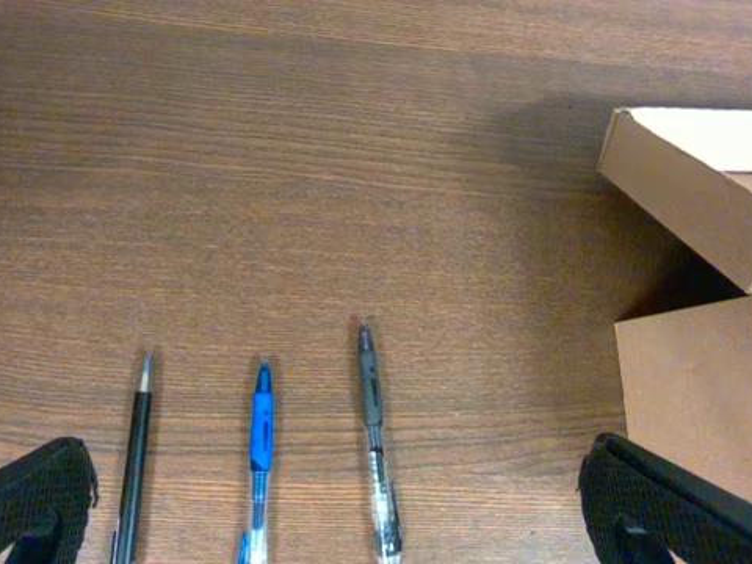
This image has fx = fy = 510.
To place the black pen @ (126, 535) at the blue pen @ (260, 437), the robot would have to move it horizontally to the right in the image.
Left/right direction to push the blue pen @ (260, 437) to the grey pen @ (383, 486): right.
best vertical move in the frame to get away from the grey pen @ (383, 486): up
